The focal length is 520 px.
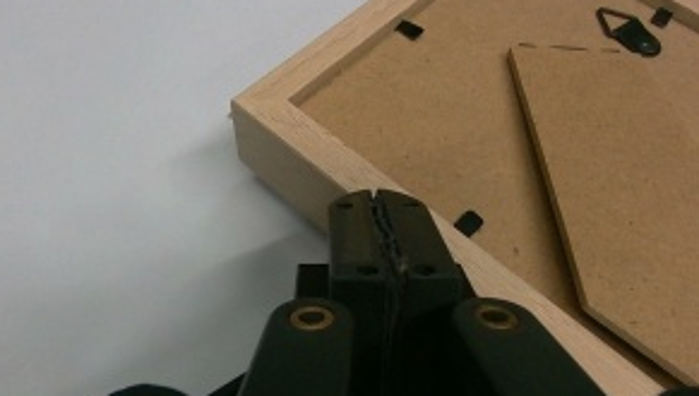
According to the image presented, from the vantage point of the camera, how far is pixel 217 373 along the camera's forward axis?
11.4 cm

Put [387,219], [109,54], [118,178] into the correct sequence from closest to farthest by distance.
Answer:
[387,219]
[118,178]
[109,54]

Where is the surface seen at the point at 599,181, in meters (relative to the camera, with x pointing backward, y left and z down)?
(-0.125, -0.059, -0.004)

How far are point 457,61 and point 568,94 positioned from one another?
3.0 cm

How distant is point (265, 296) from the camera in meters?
0.124

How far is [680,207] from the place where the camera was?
124 mm

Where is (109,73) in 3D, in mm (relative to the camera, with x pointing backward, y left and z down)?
(-156, 73, -38)

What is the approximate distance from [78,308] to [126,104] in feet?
0.205

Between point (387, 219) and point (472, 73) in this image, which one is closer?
point (387, 219)

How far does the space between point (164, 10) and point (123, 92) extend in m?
0.037

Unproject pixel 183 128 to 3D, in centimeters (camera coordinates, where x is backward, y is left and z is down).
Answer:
(-14.8, 4.8, -2.0)

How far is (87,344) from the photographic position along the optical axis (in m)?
0.114

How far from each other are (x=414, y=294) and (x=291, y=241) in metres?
0.064

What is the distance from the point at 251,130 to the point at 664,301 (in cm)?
9.2

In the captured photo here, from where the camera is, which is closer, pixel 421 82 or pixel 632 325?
pixel 632 325

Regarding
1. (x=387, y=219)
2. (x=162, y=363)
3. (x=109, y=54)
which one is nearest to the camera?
(x=387, y=219)

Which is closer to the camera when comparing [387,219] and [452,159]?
[387,219]

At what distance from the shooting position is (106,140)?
0.143 meters

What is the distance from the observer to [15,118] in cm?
14.4

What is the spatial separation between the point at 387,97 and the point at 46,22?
115 mm

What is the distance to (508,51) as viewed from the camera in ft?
0.495

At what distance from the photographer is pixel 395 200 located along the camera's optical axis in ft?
0.306

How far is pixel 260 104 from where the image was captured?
0.114 metres
